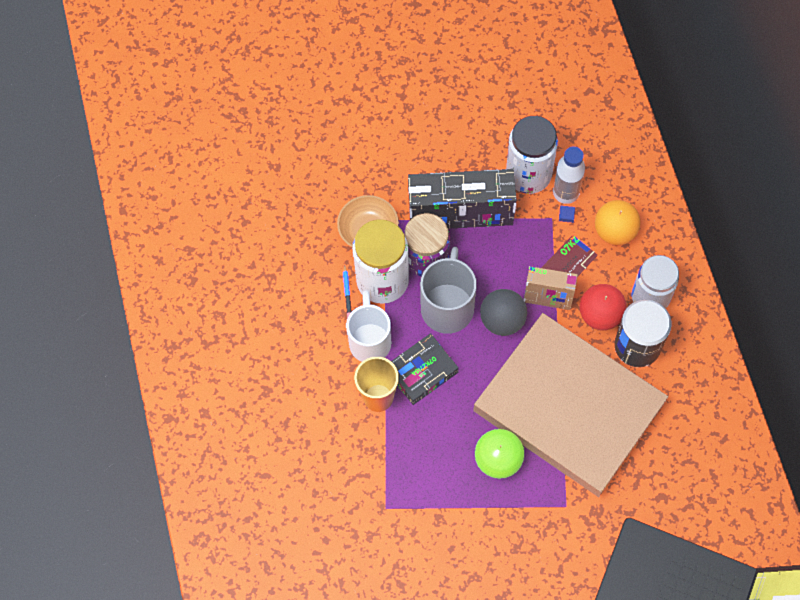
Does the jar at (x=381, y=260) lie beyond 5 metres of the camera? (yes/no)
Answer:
no
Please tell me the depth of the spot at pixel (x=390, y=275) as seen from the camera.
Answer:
~2.21 metres
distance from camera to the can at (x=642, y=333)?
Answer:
~2.17 metres
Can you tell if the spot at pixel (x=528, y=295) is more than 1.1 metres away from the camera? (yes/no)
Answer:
yes
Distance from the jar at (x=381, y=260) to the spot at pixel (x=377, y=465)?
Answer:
~0.32 metres
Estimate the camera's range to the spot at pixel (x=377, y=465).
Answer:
~2.22 metres
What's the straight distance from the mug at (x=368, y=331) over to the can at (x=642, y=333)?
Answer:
~0.43 metres
